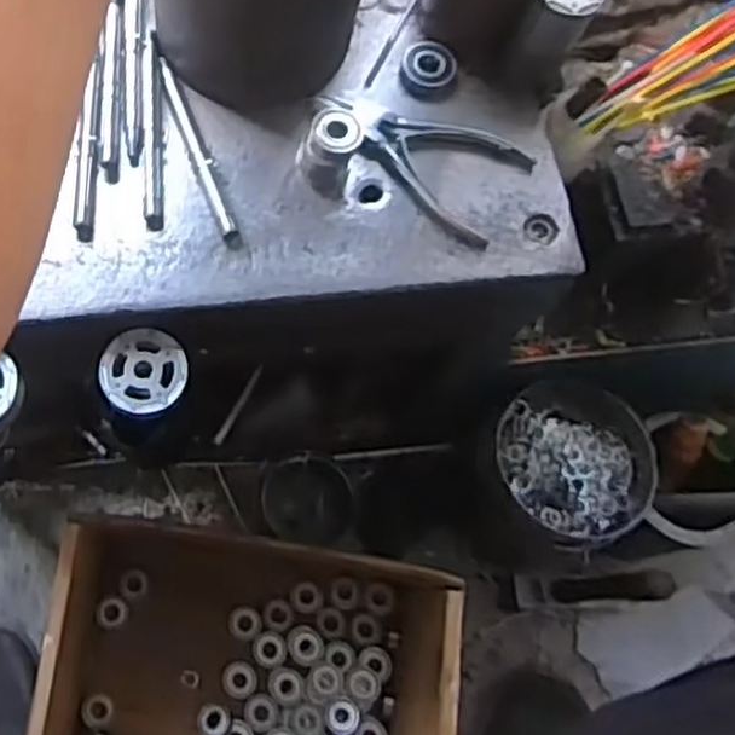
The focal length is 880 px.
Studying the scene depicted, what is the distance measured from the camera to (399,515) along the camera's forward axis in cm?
94.7

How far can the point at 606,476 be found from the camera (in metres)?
0.80

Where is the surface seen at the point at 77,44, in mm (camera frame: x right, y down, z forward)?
(-90, -101, 256)

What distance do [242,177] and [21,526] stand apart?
0.52 m

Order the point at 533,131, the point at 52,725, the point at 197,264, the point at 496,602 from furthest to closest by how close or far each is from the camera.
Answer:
the point at 496,602, the point at 52,725, the point at 533,131, the point at 197,264

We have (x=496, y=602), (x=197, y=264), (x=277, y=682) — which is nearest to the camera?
(x=197, y=264)

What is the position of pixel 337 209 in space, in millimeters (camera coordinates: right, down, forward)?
(-20, -98, 548)

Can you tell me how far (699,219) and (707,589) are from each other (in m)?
0.43

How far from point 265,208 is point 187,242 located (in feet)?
0.17

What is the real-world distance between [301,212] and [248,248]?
4.2 centimetres

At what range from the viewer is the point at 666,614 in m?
0.97

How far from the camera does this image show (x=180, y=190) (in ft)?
1.72

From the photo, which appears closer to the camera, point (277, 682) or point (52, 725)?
point (52, 725)

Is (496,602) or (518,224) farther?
(496,602)

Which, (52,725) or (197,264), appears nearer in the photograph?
(197,264)

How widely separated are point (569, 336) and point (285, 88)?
0.33m

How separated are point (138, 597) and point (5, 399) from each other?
39.5 cm

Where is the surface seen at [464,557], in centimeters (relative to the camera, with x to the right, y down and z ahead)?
(8.5, 18.1, 93.9)

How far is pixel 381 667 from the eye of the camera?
0.86 metres

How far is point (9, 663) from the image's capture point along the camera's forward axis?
2.653ft

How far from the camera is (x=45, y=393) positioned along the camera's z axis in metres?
0.87

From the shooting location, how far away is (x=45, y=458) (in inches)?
34.44

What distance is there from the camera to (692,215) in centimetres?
69.2
